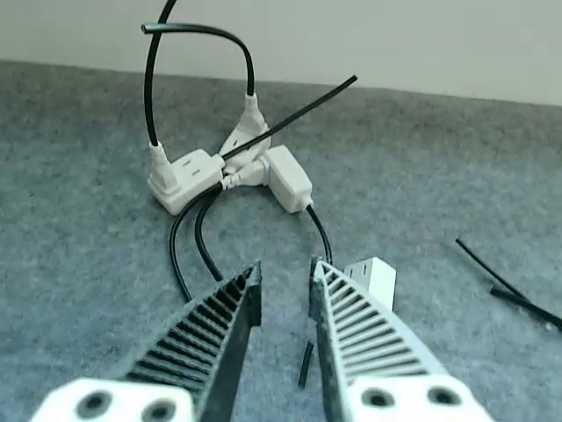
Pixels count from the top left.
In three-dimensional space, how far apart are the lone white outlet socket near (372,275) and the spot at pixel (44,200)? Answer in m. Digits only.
0.243
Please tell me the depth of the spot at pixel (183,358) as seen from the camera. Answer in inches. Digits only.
3.5
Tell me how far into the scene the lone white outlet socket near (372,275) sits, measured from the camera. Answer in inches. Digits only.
9.4
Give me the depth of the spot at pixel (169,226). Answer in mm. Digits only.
291
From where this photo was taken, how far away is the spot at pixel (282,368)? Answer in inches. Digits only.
9.1
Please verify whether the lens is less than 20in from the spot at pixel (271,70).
yep
